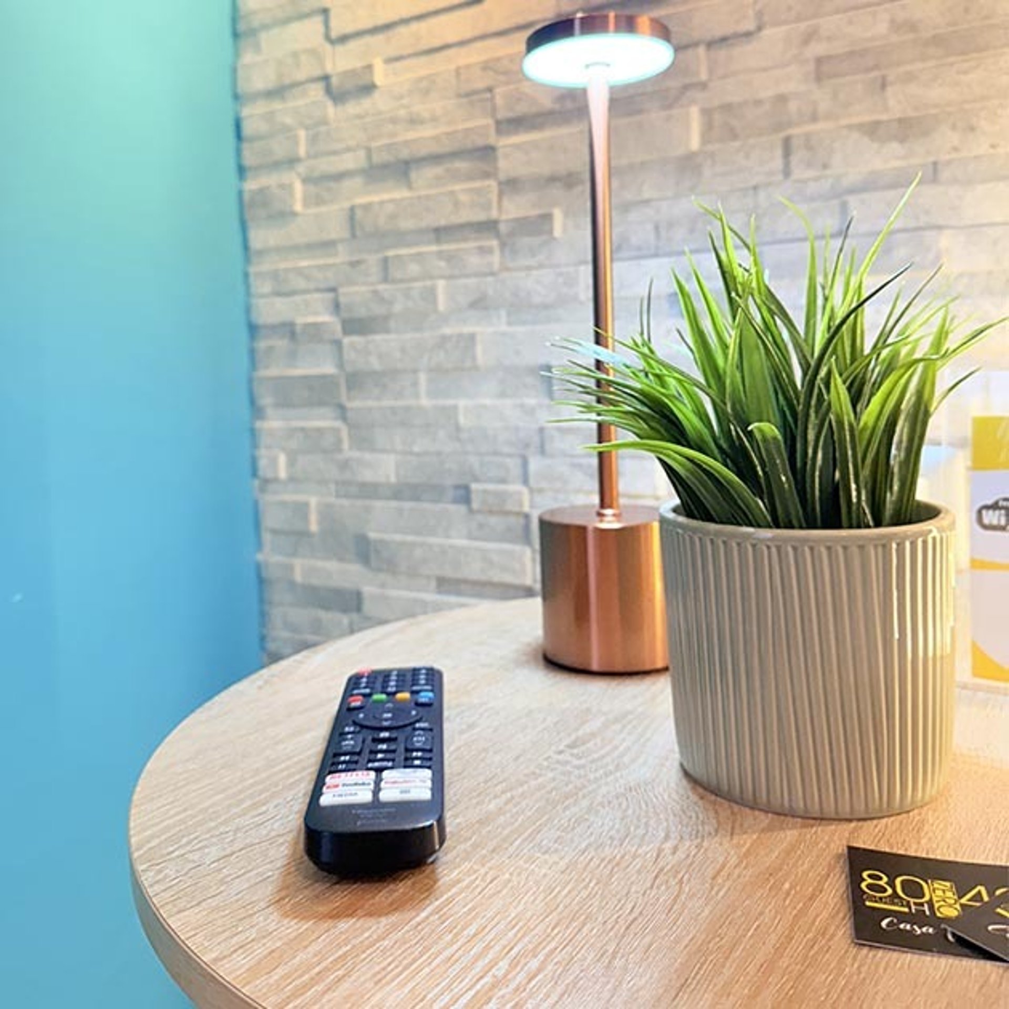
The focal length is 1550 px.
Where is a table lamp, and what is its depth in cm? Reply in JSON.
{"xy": [603, 536], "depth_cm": 79.8}
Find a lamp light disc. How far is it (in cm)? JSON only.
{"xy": [598, 50], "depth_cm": 82.3}
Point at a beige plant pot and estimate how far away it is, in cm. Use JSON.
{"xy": [811, 663], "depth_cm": 61.8}
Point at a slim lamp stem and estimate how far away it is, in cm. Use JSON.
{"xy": [601, 266], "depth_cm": 83.4}
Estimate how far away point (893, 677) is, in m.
0.617
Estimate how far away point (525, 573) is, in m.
1.105
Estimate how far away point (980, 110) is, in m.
0.881
